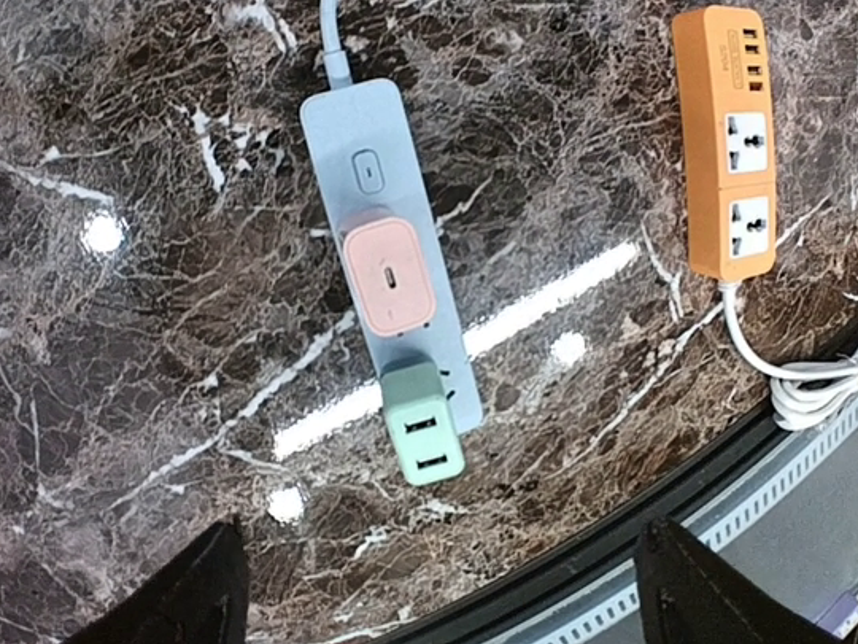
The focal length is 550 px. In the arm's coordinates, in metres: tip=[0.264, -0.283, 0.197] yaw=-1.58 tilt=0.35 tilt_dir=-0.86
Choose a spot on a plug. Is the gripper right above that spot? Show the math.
Plug: at (415, 406)
Where the gripper would land: (345, 310)
Gap right in the picture ≈ 0.019 m
Gap up in the picture ≈ -0.021 m
Picture right, in the arm's axes = (cos(yaw), sin(yaw)) = (cos(-1.58), sin(-1.58)) = (-0.009, -1.000)
Picture up, in the arm's axes = (-sin(yaw), cos(yaw)) = (1.000, -0.009)
Move = gap right · picture right + gap up · picture up = 0.019 · (-0.009, -1.000) + (-0.021) · (1.000, -0.009) = (-0.021, -0.019) m
New position = tip + move = (0.264, -0.283) + (-0.021, -0.019) = (0.243, -0.302) m
Distance to move = √((-0.021)² + (-0.019)²) = 0.028 m
Lined up (within 0.02 m)? 0.028 ≥ 0.02, so no
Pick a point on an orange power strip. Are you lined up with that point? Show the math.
Orange power strip: at (720, 42)
Where the gripper would land: (345, 310)
Gap right in the picture ≈ 0.202 m
Gap up in the picture ≈ 0.140 m
Picture right, in the arm's axes = (cos(yaw), sin(yaw)) = (cos(-1.58), sin(-1.58)) = (-0.009, -1.000)
Picture up, in the arm's axes = (-sin(yaw), cos(yaw)) = (1.000, -0.009)
Move = gap right · picture right + gap up · picture up = 0.202 · (-0.009, -1.000) + 0.140 · (1.000, -0.009) = (0.138, -0.203) m
New position = tip + move = (0.264, -0.283) + (0.138, -0.203) = (0.402, -0.486) m
Distance to move = √(0.138² + (-0.203)²) = 0.245 m
Lined up (within 0.02 m)? 0.245 ≥ 0.02, so no
